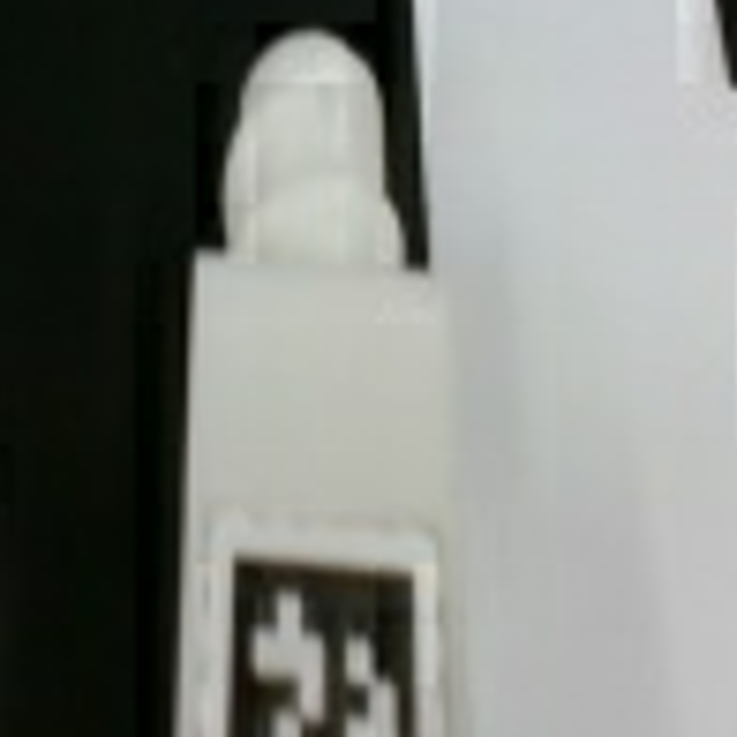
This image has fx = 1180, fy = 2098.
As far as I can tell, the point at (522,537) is 0.167 m from the camera.
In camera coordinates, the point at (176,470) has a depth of 0.164 m.
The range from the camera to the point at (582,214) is 0.187 m.
